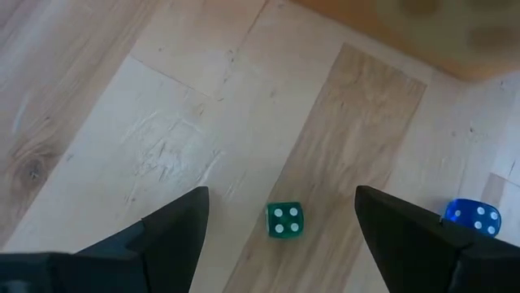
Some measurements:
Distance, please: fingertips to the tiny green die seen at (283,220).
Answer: 0.011 meters
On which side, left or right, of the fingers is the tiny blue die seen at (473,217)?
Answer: right
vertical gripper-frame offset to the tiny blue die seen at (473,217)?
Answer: down: 0.008 meters
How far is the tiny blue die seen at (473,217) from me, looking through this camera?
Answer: 0.107 meters
